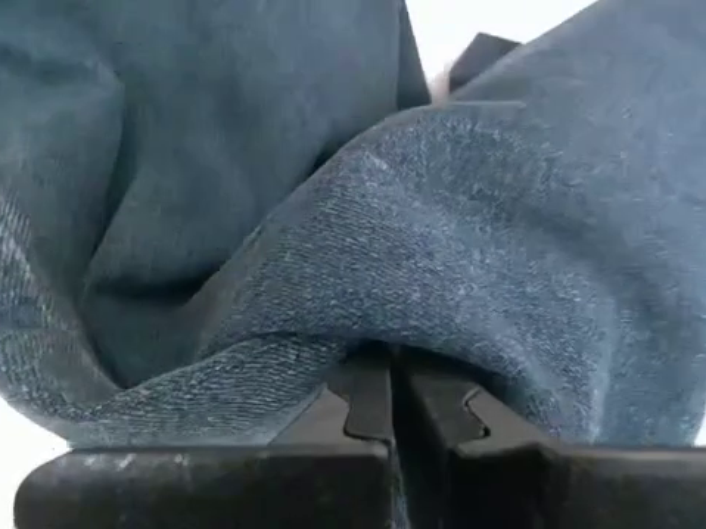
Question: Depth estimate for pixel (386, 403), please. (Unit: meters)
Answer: Its depth is about 0.069m.

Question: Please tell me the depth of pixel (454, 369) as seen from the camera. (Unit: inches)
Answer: Depth: 3.2in.

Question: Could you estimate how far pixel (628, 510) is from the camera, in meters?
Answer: Maybe 0.036m.

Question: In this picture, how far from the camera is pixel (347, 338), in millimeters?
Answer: Pixel (347, 338) sits about 88mm away.

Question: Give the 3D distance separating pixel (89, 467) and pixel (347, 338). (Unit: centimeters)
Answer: It comes to 5.7cm.

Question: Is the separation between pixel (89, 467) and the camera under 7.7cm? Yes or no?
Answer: Yes

